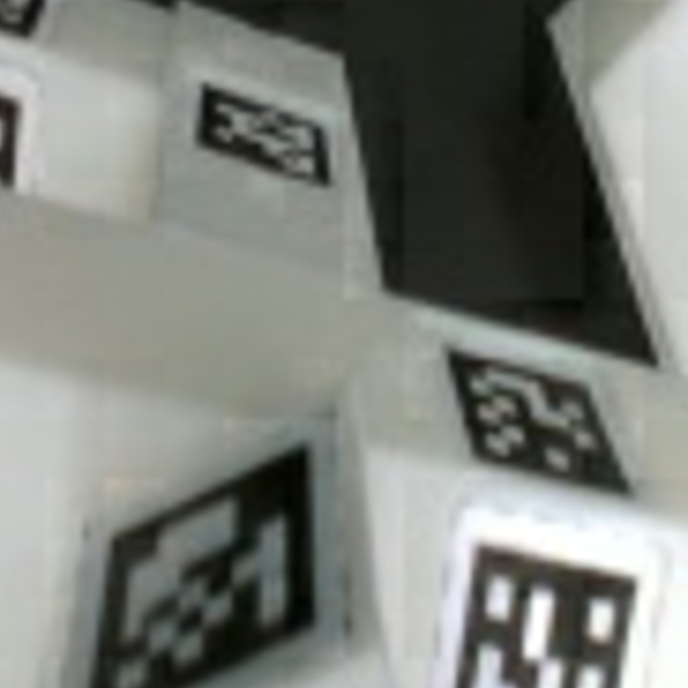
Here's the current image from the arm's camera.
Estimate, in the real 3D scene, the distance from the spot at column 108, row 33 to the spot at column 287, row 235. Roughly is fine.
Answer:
Approx. 50 mm
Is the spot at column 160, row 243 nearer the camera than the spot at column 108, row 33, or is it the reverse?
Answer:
The spot at column 160, row 243
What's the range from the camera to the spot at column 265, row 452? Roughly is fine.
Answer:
Approx. 122 mm
